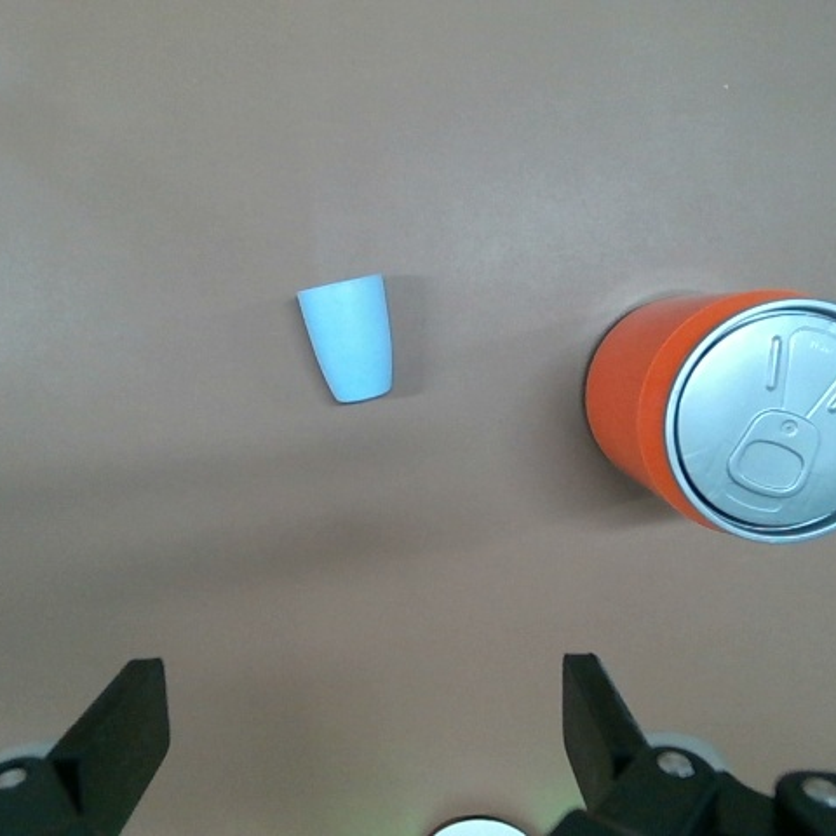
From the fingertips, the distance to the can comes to 38 cm.
